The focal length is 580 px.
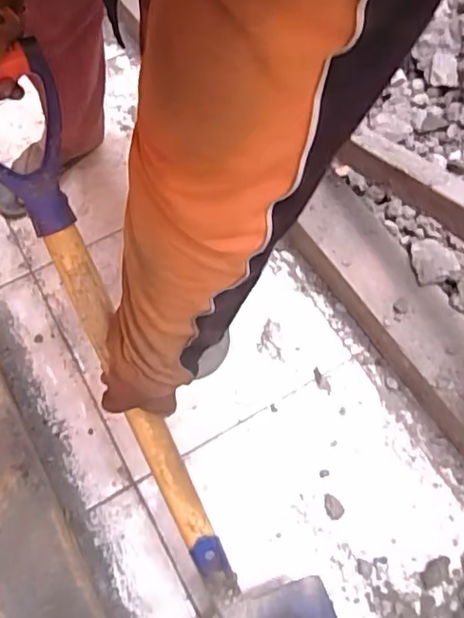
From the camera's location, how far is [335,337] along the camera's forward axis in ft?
3.336

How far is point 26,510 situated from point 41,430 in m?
0.145

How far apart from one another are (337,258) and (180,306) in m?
0.593

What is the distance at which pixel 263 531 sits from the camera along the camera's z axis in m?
0.887

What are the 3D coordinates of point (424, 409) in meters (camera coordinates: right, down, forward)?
(0.293, 0.148, 0.977)

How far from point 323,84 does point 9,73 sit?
1.140ft

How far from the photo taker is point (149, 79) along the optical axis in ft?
0.912

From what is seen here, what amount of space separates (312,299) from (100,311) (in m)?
0.539

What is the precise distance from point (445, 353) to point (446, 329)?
1.50 inches

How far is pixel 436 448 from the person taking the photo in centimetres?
95.7

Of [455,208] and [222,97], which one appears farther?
[455,208]

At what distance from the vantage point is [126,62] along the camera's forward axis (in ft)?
3.966

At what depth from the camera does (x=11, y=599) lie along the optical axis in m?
0.757

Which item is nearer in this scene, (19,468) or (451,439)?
(19,468)

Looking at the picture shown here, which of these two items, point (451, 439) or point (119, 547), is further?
point (451, 439)

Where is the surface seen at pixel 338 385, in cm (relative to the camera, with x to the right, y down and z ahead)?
(16.2, 11.4, 97.7)

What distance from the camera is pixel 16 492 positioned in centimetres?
79.9

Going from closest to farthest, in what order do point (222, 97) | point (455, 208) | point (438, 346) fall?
1. point (222, 97)
2. point (455, 208)
3. point (438, 346)

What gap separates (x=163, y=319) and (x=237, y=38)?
0.254 metres

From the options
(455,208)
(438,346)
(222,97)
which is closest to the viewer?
(222,97)

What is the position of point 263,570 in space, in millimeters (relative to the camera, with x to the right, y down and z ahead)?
(36, 359, 868)

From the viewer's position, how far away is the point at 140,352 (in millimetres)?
487

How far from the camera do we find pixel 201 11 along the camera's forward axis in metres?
0.219
